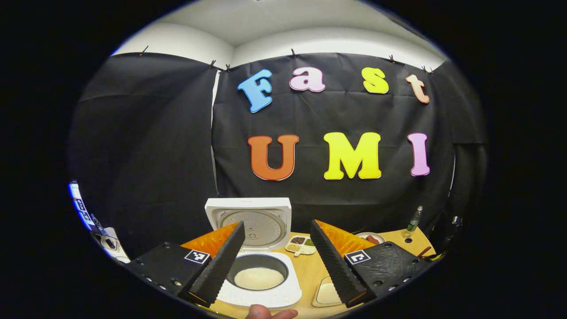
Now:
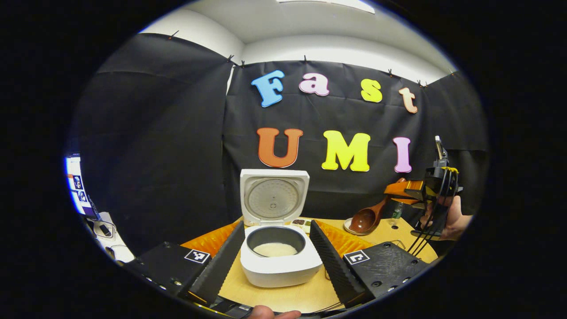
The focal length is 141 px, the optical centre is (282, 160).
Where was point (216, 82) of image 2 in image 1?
[200, 91]
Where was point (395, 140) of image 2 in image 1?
[410, 137]
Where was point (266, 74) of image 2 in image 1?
[252, 75]
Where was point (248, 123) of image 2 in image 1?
[238, 132]
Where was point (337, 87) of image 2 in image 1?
[335, 80]
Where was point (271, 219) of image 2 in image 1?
[254, 247]
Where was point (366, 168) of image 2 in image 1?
[378, 174]
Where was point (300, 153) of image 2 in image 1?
[297, 162]
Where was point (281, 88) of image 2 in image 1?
[269, 89]
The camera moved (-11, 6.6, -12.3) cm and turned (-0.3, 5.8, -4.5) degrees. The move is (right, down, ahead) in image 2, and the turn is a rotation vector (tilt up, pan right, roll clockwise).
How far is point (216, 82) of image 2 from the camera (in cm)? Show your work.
Same point in image 1: (200, 91)
Lens distortion: too large to triangulate
Estimated depth ≈ 80.6 cm
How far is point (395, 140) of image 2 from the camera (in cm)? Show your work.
Same point in image 1: (410, 137)
Lens distortion: too large to triangulate
Estimated depth ≈ 74.8 cm
